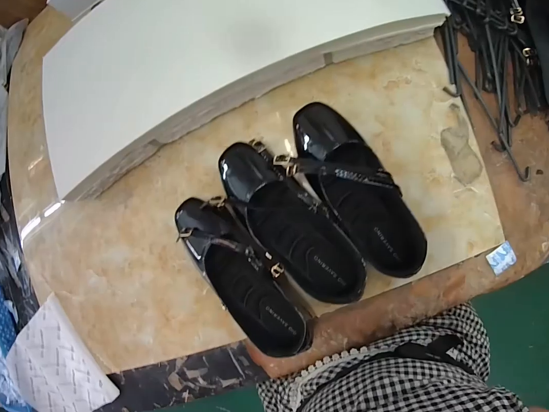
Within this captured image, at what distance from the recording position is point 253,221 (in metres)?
0.377

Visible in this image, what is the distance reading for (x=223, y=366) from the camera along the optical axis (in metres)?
0.417

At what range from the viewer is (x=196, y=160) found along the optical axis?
0.404m

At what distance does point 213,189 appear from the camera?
0.400m

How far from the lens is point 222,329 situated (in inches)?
15.99

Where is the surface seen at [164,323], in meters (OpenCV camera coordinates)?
(-0.168, 0.163, 0.418)

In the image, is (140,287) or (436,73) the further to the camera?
(140,287)

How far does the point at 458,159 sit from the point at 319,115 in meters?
0.183

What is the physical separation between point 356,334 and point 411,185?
206 millimetres

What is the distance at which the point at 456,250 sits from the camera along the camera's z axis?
1.133 ft

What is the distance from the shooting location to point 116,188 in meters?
0.423

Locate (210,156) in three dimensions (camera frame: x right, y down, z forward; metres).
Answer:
(-0.084, -0.064, 0.401)

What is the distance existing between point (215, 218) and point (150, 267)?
13.7 cm

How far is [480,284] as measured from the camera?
0.349 metres

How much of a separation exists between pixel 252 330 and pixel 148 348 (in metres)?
0.197

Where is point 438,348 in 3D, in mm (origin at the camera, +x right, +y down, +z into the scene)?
(213, 192, 347)

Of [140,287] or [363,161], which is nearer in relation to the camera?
[363,161]

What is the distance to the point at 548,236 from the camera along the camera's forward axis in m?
0.325

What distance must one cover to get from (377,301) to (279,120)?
26.0cm

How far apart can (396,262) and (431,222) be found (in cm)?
7.6
